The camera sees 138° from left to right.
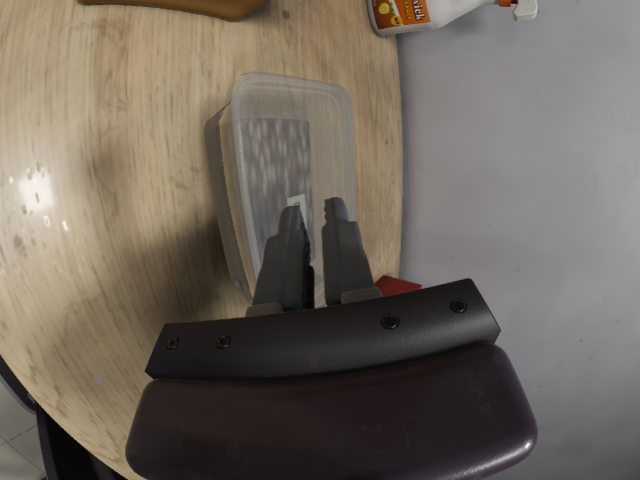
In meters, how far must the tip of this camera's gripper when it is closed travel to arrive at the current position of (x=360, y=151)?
0.244

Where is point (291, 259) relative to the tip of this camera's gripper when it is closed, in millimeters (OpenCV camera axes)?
(-10, 18, -48)

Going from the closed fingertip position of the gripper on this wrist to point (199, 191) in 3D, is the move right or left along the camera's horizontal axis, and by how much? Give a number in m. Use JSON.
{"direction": "left", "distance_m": 0.089}

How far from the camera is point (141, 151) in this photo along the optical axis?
0.140 metres

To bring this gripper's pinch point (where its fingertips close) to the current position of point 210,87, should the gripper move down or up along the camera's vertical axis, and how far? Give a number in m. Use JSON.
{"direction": "up", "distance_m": 0.107}

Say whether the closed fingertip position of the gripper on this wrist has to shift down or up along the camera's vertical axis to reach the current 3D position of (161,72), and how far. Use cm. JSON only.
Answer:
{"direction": "up", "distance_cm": 10.5}

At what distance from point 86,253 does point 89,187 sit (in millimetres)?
41

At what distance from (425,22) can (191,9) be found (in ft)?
1.076

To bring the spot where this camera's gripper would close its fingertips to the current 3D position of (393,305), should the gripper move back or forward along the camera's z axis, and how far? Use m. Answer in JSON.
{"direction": "back", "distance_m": 0.090}

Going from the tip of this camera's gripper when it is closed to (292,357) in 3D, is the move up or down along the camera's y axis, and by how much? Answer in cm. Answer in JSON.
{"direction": "down", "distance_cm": 3.7}

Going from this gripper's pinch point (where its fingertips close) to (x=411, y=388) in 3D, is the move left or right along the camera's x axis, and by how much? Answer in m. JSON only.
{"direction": "right", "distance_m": 0.020}

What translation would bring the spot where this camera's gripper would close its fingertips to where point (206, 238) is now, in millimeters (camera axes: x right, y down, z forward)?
(-88, 9, 43)

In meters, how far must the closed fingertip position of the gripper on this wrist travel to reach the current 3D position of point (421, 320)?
0.103

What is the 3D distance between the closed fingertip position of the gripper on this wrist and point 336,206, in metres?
0.024

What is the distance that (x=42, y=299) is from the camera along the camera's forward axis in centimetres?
9.6

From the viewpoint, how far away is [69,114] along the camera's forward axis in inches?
3.66

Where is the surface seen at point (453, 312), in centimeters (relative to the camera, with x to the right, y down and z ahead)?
(3.2, 1.7, 5.7)

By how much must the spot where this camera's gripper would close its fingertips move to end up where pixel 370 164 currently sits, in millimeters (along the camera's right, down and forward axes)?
(79, -106, 238)

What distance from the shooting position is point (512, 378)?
39 mm

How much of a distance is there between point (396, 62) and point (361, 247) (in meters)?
0.484
